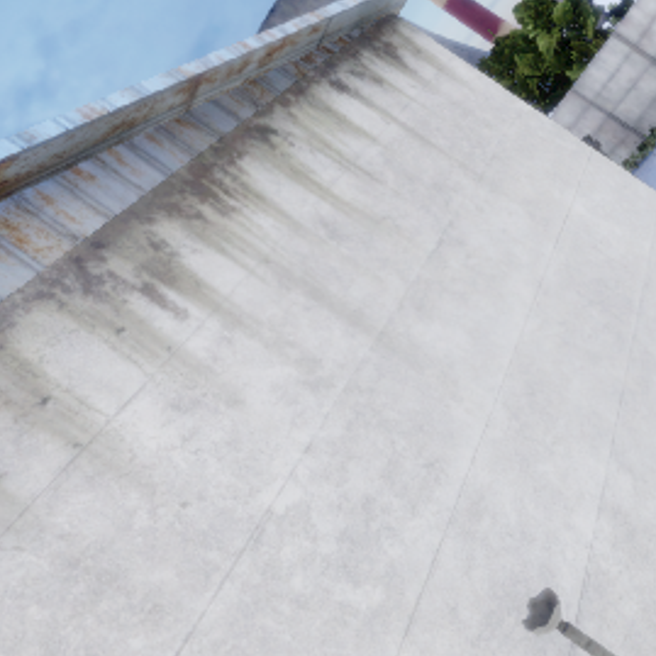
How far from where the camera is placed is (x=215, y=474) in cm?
660

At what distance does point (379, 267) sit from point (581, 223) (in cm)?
372

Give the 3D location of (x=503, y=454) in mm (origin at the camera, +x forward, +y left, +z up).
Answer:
(7766, -1720, -1151)

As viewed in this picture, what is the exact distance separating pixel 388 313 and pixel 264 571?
2.90 metres

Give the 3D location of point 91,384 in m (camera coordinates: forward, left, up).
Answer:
(6.63, 1.80, -0.35)

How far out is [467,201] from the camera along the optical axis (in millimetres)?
9894

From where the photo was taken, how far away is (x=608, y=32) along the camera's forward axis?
27815 mm

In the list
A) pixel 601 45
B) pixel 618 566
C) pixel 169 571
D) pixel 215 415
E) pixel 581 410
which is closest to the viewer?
pixel 169 571

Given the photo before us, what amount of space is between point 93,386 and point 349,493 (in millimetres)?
2231

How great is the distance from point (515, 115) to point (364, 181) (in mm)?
3794

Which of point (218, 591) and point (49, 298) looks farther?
point (49, 298)

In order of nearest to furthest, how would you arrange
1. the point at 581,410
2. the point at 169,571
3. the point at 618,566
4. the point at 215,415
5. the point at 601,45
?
the point at 169,571 < the point at 215,415 < the point at 618,566 < the point at 581,410 < the point at 601,45

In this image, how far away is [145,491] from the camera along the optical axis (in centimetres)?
633

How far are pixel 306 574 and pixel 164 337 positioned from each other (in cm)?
225

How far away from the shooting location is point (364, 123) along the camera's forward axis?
395 inches

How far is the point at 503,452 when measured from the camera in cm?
778

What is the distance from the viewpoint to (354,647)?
6.27 metres

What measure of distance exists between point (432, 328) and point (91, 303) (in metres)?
3.38

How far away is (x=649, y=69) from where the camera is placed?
26244 millimetres

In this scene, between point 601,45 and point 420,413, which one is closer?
point 420,413

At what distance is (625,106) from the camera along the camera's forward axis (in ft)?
90.3

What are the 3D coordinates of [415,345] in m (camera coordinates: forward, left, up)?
(8.14, -0.93, -0.12)
